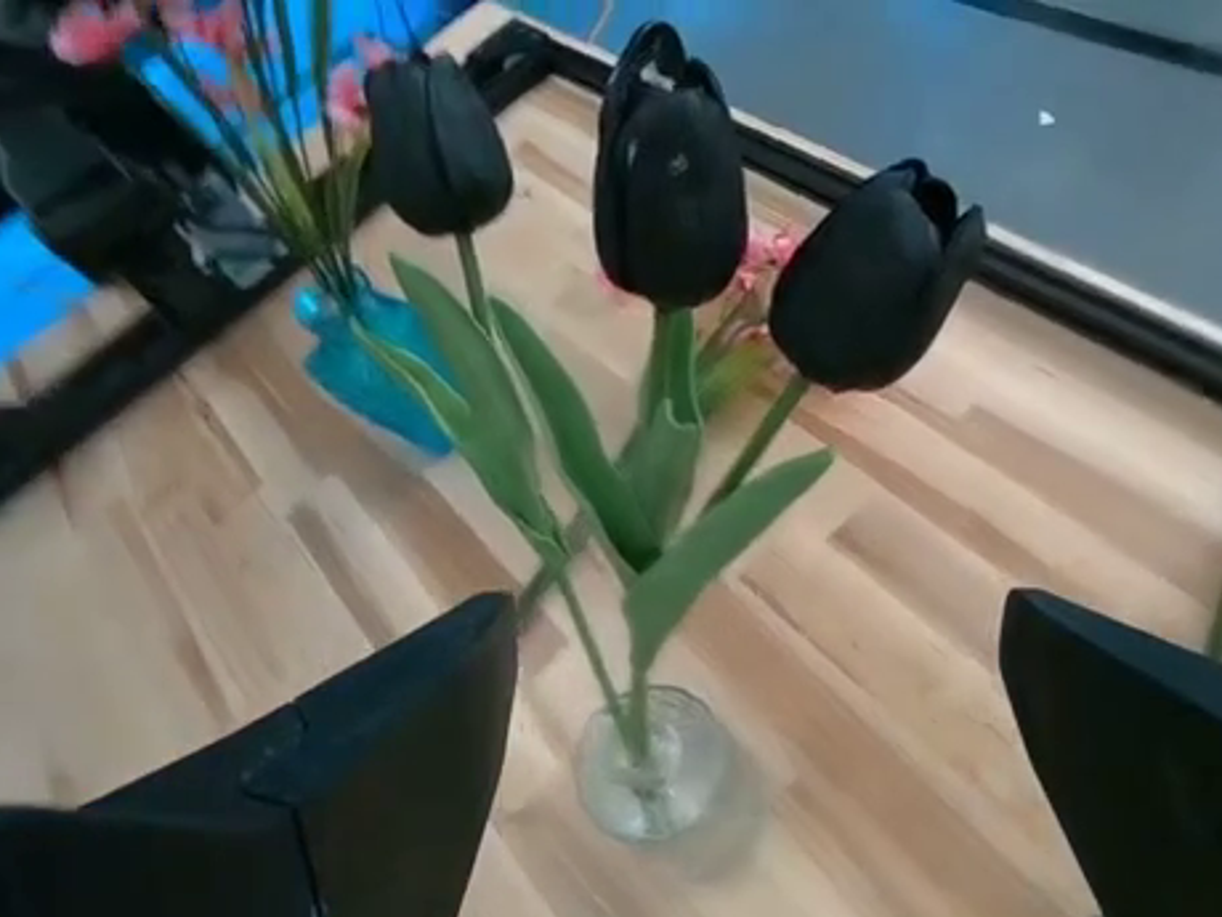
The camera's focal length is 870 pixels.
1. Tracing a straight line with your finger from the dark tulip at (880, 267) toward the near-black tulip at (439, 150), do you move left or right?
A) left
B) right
A
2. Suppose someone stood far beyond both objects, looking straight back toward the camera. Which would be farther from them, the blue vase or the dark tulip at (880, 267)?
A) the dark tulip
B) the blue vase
A
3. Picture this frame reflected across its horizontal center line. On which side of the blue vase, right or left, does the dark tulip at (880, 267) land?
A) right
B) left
A
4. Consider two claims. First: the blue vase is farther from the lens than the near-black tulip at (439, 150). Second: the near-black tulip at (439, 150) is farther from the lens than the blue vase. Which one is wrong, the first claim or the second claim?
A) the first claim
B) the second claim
B
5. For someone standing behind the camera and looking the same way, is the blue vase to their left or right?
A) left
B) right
A
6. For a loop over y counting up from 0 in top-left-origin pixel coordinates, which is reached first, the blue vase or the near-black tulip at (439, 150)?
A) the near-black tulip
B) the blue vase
A
